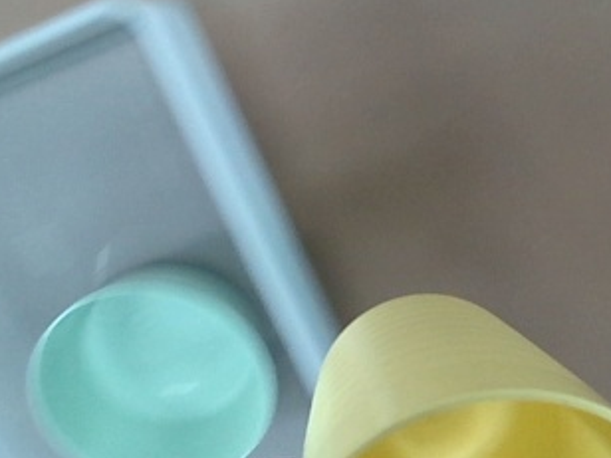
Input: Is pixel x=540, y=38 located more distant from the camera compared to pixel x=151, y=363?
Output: no
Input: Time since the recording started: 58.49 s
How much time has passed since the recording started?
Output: 58.49 seconds
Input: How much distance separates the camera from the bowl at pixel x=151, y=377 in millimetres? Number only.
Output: 441
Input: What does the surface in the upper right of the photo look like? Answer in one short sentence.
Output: It is a plain, brownish-grey surface.
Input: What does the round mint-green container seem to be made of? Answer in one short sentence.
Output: It seems to be made of smooth, shiny plastic.
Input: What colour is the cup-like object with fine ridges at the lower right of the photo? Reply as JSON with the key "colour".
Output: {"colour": "yellow"}
